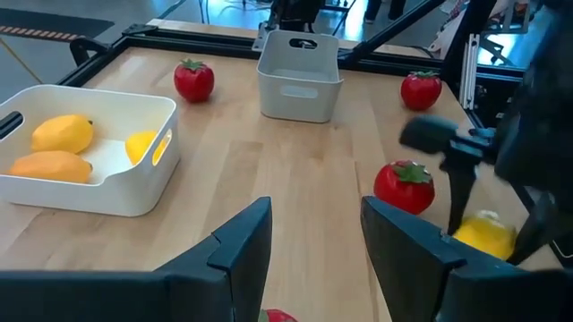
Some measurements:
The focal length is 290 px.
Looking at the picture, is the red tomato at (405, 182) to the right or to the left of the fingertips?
right
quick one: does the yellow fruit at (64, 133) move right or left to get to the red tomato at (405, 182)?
right
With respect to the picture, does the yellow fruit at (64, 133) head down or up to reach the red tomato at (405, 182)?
down
